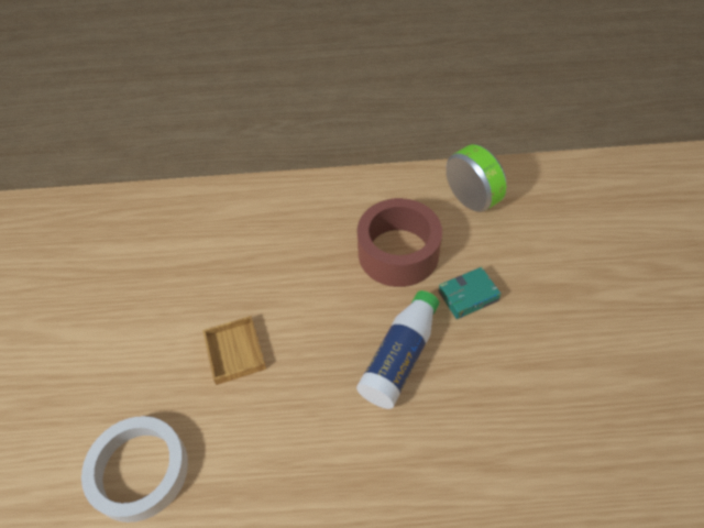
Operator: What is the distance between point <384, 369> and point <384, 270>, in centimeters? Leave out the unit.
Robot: 13.6
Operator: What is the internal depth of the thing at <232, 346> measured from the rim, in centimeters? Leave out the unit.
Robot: 1.2
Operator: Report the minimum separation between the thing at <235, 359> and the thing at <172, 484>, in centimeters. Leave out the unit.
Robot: 6.6
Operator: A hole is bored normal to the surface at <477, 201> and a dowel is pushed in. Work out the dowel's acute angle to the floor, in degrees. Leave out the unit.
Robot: 0
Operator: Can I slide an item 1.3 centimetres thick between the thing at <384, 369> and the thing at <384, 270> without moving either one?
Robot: Yes.
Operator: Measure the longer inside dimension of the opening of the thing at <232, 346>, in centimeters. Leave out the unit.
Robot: 6.2
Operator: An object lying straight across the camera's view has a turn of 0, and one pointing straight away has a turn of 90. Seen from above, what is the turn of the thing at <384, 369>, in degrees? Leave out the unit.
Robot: 62
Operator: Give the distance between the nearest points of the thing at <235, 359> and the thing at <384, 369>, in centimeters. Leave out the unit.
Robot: 11.0
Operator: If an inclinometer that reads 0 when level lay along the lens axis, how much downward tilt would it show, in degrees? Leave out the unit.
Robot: 55
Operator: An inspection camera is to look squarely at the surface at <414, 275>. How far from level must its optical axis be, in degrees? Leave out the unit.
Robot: 0
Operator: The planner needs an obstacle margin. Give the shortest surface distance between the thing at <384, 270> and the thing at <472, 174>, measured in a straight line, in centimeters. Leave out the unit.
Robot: 6.6
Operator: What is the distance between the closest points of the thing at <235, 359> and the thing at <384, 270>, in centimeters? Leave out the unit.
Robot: 15.2
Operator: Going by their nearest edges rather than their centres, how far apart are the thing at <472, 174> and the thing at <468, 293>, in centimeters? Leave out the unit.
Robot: 8.5
